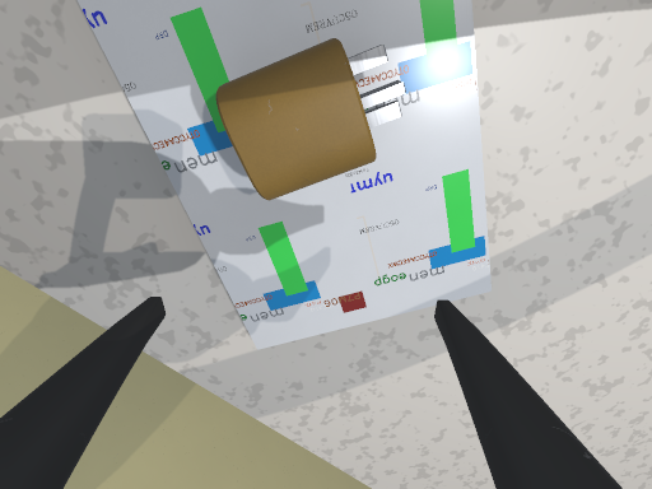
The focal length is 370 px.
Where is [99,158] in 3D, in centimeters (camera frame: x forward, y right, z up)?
(18.6, -11.4, 4.3)

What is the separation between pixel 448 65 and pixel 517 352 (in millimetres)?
210

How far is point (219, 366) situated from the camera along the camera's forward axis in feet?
0.855

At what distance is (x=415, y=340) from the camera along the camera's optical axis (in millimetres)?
259

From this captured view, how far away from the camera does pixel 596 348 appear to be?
0.895 feet

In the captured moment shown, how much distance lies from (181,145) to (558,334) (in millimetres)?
273

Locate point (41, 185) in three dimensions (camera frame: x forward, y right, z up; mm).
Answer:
(191, -147, 31)

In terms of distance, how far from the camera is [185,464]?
31.1 centimetres

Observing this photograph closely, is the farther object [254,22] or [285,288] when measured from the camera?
[285,288]

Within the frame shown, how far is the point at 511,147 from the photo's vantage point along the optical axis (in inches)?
7.67

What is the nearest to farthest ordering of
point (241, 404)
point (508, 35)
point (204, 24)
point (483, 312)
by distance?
1. point (204, 24)
2. point (508, 35)
3. point (483, 312)
4. point (241, 404)

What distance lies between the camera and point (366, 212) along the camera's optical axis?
0.626 feet

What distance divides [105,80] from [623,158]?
0.875 feet

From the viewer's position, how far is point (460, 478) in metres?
0.349

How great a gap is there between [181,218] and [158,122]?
5.7 cm

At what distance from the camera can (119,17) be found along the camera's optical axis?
14.4 centimetres
